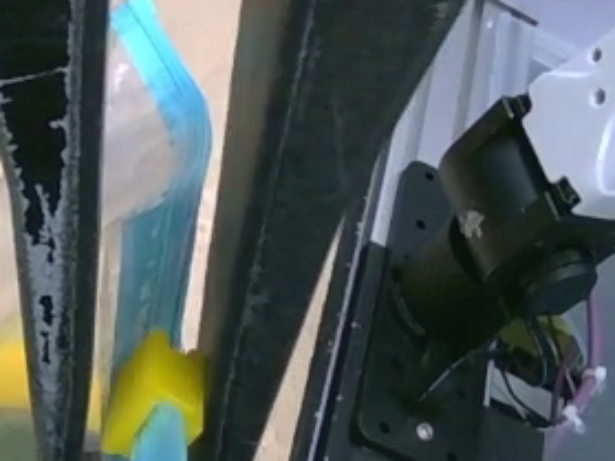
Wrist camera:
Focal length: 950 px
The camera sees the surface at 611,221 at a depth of 0.43 meters.
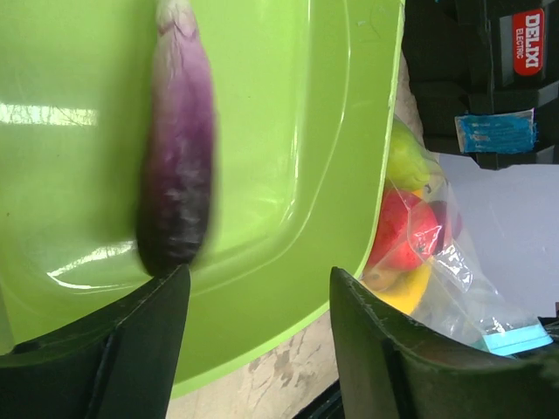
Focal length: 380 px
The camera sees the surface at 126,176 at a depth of 0.23 meters.
